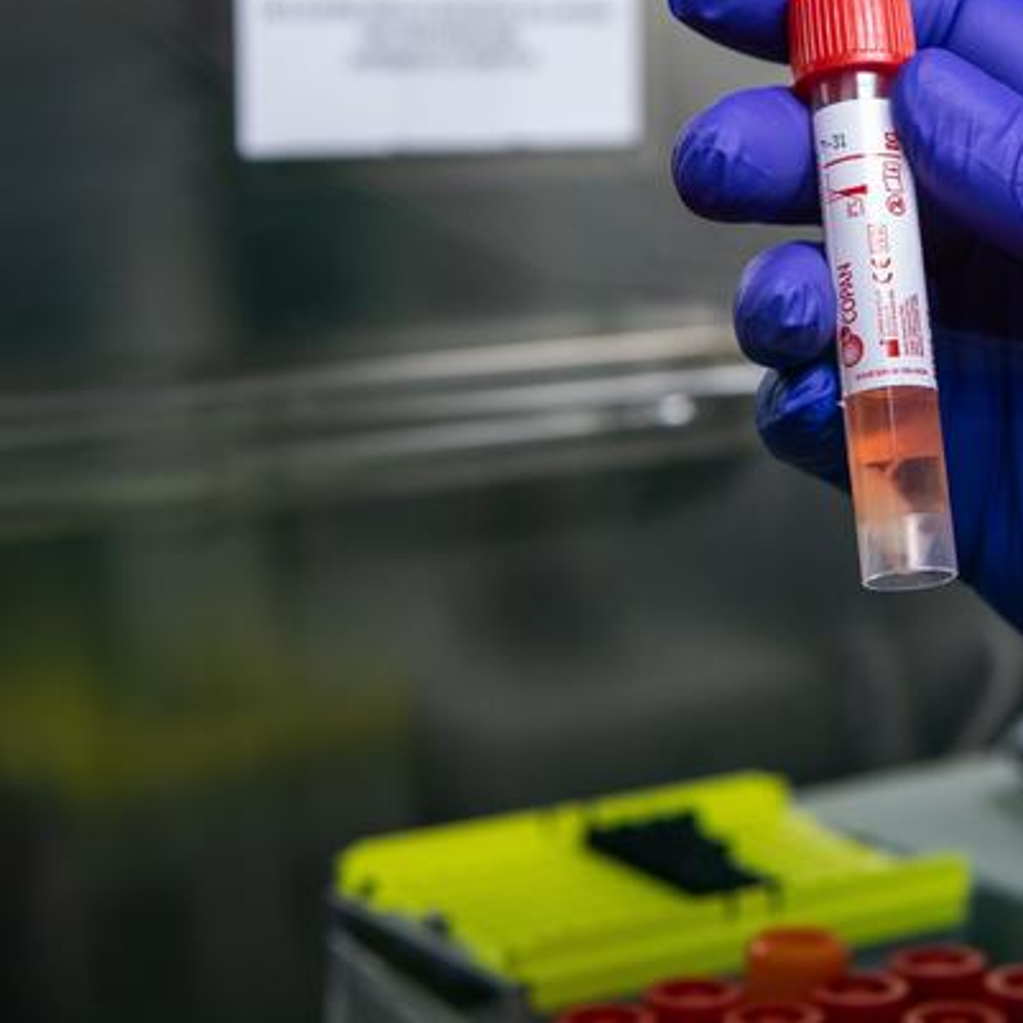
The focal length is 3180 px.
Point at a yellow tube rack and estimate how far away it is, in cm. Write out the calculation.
Pixel: (631, 912)
Opposite edges: (340, 891), (968, 881)
Size in the image = √((968 - 340)² + (891 - 881)²) = 628 px
Physical size ≈ 14.2 cm
Depth = focal length × physical size / size in the image = 3180 × 14.2 / 628 = 71.9 cm
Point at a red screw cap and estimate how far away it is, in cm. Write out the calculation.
Pixel: (848, 24)
Opposite edges: (789, 39), (909, 8)
Size in the image = √((909 - 789)² + (39 - 8)²) = 124 px
Physical size ≈ 2.0 cm
Depth = focal length × physical size / size in the image = 3180 × 2.0 / 124 = 51.3 cm
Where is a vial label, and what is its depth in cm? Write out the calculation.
Pixel: (873, 248)
Opposite edges: (853, 100), (891, 386)
Size in the image = √((891 - 853)² + (386 - 100)²) = 289 px
Physical size ≈ 4.7 cm
Depth = focal length × physical size / size in the image = 3180 × 4.7 / 289 = 51.7 cm
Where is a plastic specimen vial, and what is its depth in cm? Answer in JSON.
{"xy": [876, 274], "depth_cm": 51.6}
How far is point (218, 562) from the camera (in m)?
0.810
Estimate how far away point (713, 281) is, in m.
0.881
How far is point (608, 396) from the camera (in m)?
0.865
